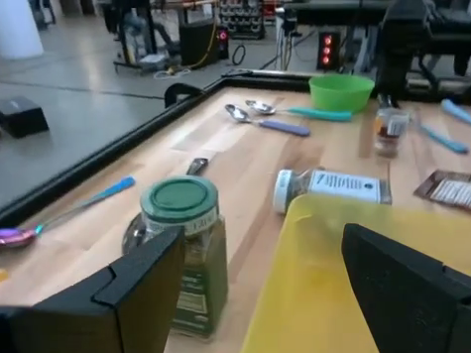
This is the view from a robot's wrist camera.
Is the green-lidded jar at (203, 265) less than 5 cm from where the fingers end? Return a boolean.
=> false
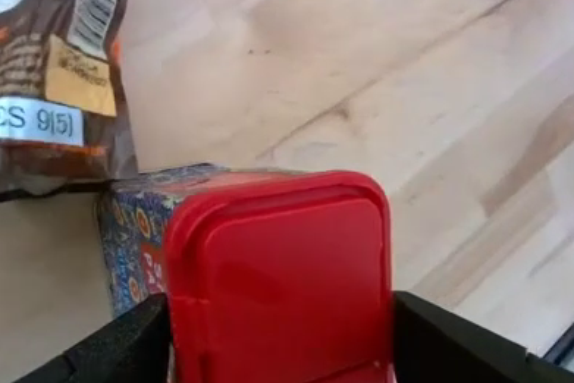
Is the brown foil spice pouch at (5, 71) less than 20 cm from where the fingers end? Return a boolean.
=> true
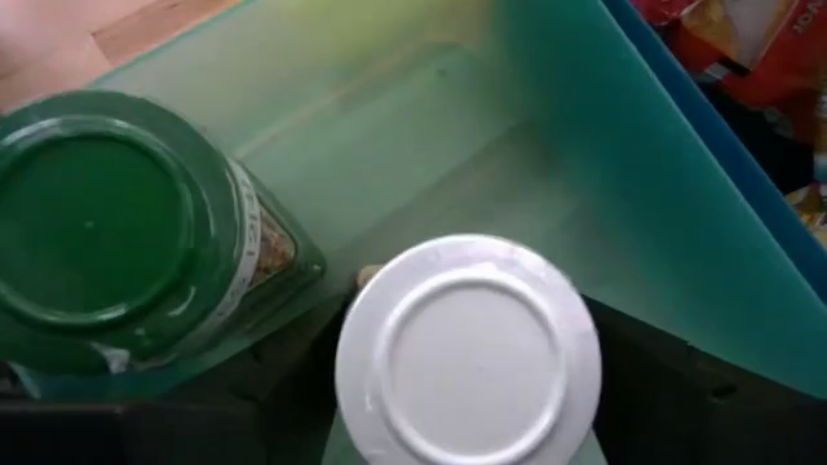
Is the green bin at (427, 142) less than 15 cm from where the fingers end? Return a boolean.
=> true
